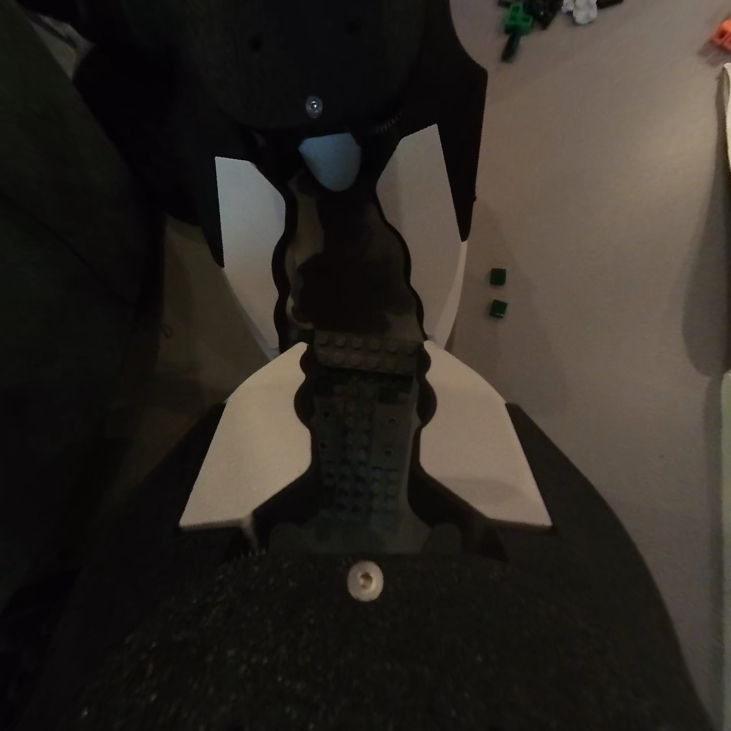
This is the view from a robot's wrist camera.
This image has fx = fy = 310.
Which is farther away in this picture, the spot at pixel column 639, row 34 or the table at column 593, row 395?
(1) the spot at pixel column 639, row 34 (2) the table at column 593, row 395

1

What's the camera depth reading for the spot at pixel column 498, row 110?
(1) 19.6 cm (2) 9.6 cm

1

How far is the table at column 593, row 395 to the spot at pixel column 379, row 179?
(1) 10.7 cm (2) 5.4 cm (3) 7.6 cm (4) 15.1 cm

4

